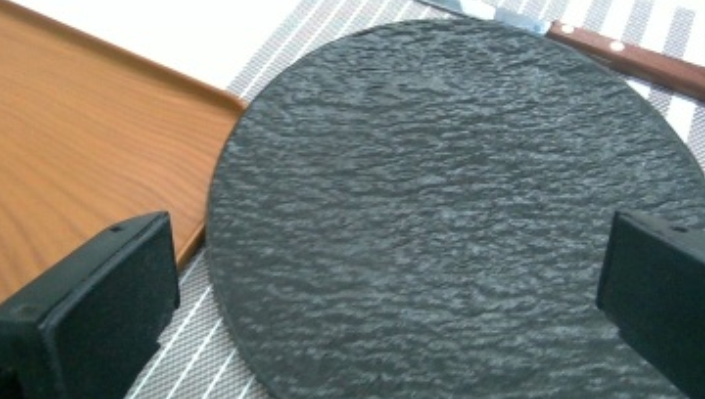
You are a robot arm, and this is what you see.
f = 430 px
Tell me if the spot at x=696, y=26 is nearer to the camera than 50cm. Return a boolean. True
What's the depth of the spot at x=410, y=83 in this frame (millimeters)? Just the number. 217
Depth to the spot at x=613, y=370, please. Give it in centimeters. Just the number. 15.3
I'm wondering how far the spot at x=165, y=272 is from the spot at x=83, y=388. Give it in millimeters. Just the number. 27
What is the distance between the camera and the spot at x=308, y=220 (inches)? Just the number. 7.3
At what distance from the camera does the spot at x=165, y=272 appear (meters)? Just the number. 0.085
